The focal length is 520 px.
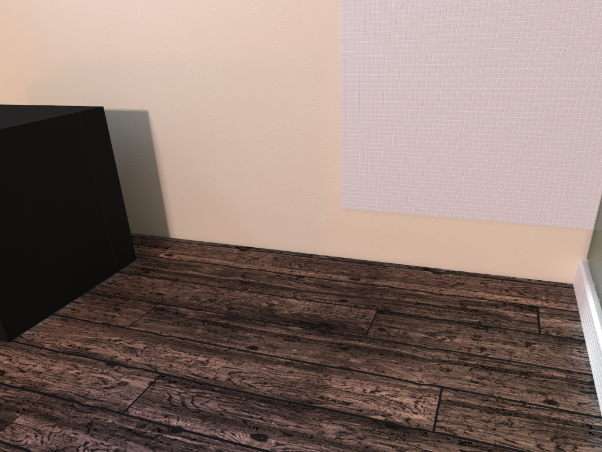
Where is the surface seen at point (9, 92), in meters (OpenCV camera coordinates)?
(-1.61, -0.85, 2.87)

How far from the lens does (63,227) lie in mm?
2179

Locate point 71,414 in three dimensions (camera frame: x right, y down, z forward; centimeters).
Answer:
(-72, 52, 163)

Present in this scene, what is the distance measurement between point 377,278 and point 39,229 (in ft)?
4.73

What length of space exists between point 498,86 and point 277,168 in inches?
40.7

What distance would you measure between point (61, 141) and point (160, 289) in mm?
747

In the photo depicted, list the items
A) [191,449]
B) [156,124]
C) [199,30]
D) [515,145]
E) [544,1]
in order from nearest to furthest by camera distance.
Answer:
[191,449] < [544,1] < [515,145] < [199,30] < [156,124]

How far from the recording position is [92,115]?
2261 mm

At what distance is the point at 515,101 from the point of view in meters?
2.02

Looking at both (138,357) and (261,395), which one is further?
(138,357)

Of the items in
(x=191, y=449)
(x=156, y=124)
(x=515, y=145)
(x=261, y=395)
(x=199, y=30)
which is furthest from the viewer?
(x=156, y=124)

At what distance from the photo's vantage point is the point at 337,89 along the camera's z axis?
225 cm

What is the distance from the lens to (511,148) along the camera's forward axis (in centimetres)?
210

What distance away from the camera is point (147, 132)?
8.79 ft

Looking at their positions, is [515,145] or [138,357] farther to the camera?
[515,145]

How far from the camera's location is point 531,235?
2.23 metres

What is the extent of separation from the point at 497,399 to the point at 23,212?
5.93 ft

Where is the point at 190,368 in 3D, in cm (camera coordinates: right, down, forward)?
(-39, 42, 181)

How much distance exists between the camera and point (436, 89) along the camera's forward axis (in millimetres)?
2109

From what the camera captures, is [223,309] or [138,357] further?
[223,309]

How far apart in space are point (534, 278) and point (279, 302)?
114cm

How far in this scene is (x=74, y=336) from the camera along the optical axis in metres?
2.03

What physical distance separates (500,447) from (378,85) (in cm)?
145
